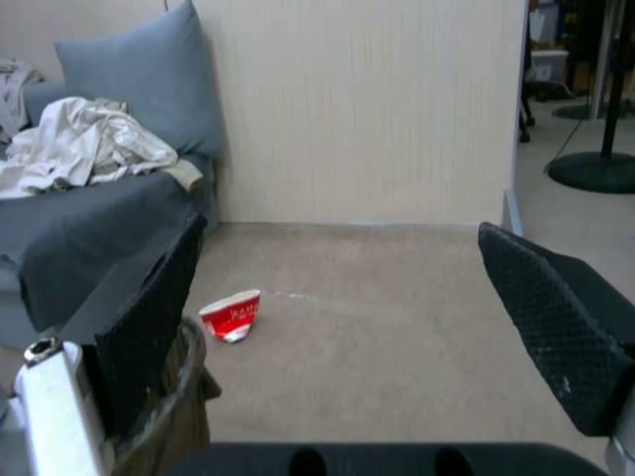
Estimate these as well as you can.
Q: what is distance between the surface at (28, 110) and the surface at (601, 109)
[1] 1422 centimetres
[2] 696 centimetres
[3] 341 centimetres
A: 3
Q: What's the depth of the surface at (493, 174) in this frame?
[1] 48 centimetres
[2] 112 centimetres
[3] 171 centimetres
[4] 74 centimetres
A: 2
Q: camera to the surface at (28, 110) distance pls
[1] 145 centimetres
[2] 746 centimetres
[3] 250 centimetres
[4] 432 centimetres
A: 1
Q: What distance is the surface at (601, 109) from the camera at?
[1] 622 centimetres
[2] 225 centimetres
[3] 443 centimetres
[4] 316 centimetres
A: 2
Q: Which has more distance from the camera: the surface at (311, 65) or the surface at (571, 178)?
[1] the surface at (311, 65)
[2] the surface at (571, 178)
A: 2
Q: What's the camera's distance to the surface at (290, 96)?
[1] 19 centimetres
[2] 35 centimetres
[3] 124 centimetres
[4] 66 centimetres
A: 3
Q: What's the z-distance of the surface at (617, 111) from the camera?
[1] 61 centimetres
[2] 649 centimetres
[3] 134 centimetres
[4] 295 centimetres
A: 3
